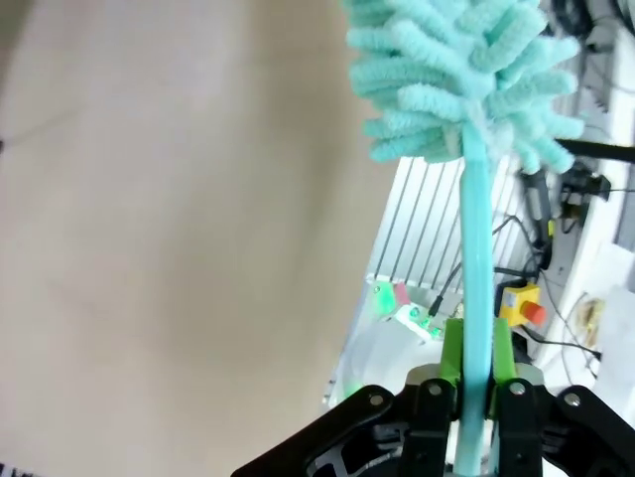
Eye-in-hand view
Q: Quick one: depth of the surface at 5,141? Give it in cm. No need to be exact.
A: 22 cm
Q: Are the camera and the surface at 90,147 separated by more than 48 cm?
A: no
Q: camera to the surface at 109,264 distance pls
Give it in cm. No need to be exact.
A: 33 cm
Q: How far is the surface at 59,358 from where the picture was taken? Give it in cm. No need to be exact.
A: 29 cm
Q: Tell me how far into the scene the surface at 100,213 sits, measured from the camera. Give it in cm. No need to be exact.
A: 31 cm
Q: Could you check which is nearer to the camera, the surface at 16,397 or the surface at 68,431?
A: the surface at 16,397
Q: If you stretched a string from the surface at 68,431 straight to the surface at 59,358, how long would it be? Give it in cm. No need to be exact.
A: 10 cm
